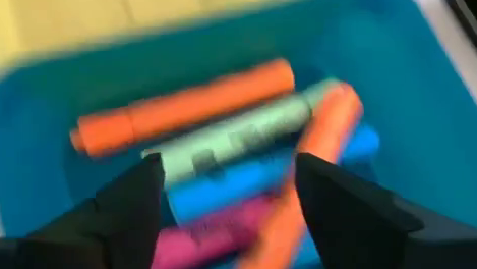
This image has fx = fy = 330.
[request] In the real world, how long is the orange marker @ column 124, row 125?
A) 4.7 inches
B) 9.2 inches
C) 2.4 inches
D) 1.2 inches
[reply] A
[request] How far does the camera sit from the orange marker @ column 124, row 125?
A) 6.3 inches
B) 4.2 inches
[reply] A
[request] the orange marker @ column 124, row 125, width
Report lengths in inches.
[reply] 0.7 inches
